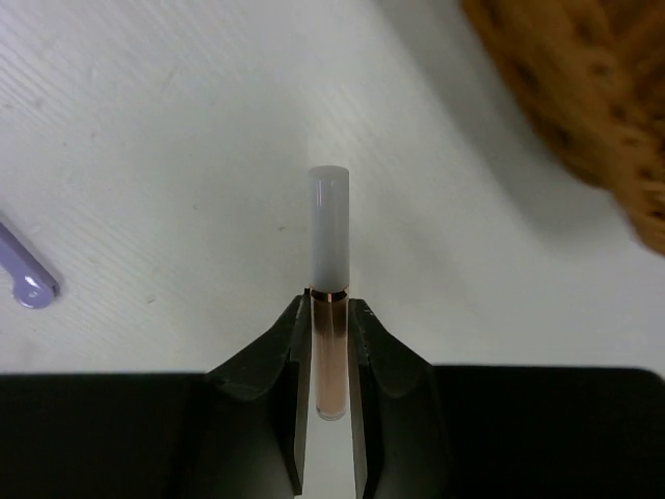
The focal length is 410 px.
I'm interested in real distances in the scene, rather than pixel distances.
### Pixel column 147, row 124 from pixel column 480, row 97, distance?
Just about 13.1 centimeters.

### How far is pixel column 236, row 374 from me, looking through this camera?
Looks like 7.8 centimeters.

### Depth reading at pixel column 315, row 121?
I'd estimate 16.0 centimeters.

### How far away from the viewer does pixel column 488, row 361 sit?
About 24.5 centimeters from the camera.

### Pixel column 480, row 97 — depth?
About 16.6 centimeters.

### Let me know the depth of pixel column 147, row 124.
That's 15.0 centimeters.

